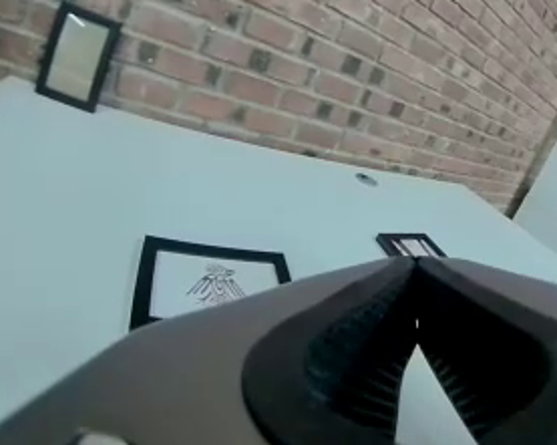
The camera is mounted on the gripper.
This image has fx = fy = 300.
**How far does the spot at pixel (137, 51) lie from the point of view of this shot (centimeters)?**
Close to 47.3 centimeters.

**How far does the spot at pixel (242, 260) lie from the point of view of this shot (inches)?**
Looks like 13.8 inches.

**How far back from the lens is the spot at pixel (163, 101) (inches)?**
That's 21.2 inches.

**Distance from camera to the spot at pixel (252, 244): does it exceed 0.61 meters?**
no

